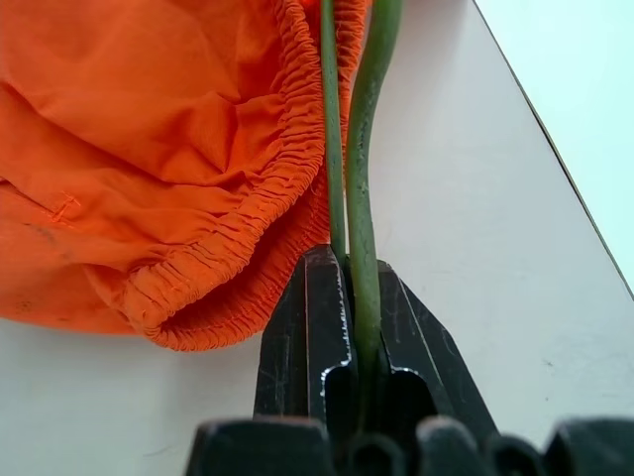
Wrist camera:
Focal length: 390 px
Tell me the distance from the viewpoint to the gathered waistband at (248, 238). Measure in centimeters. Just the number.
9.6
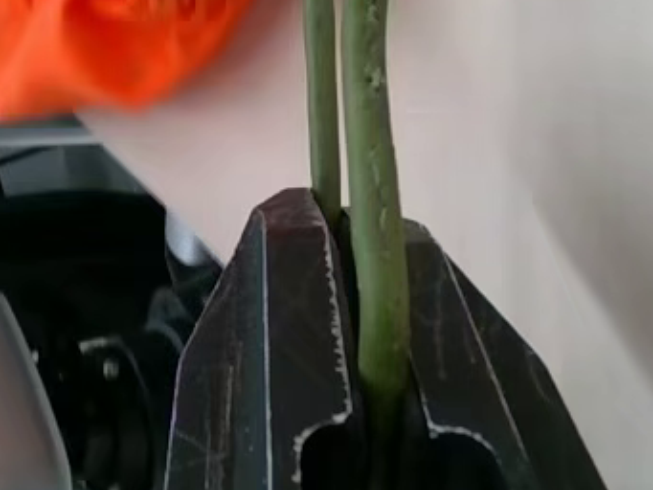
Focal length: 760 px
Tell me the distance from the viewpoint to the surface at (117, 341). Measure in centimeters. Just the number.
36.0
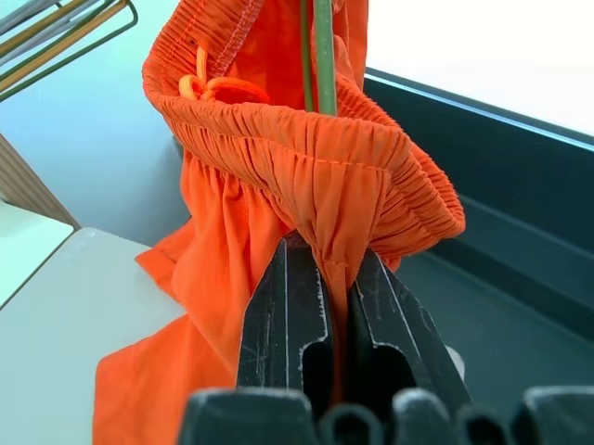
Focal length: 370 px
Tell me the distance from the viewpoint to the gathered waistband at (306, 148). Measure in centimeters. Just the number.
6.5
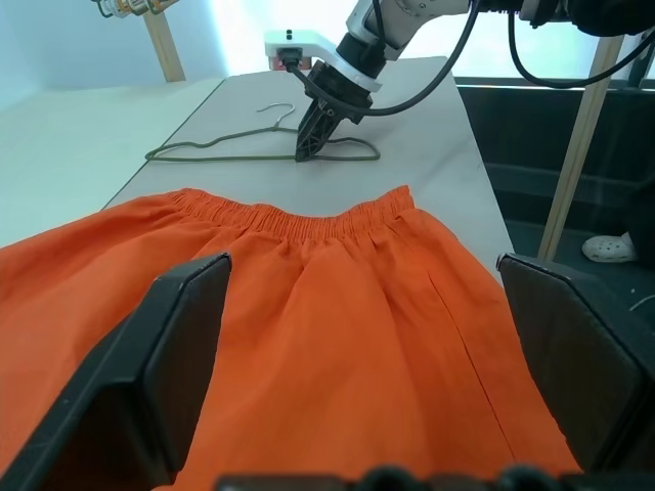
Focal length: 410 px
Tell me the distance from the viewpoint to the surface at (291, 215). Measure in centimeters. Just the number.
35.4
